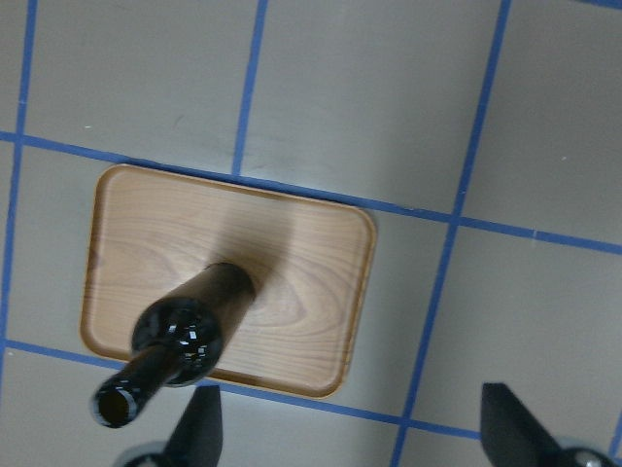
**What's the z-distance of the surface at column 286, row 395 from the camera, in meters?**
The surface at column 286, row 395 sits about 0.523 meters away.

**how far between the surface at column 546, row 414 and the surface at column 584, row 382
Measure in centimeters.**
The distance is about 5.6 centimeters.

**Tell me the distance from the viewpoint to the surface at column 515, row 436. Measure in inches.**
4.8 inches, roughly.

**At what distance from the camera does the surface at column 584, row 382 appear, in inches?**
I'd estimate 20.0 inches.

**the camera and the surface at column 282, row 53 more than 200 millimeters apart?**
yes

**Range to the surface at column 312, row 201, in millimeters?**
Roughly 488 millimeters.

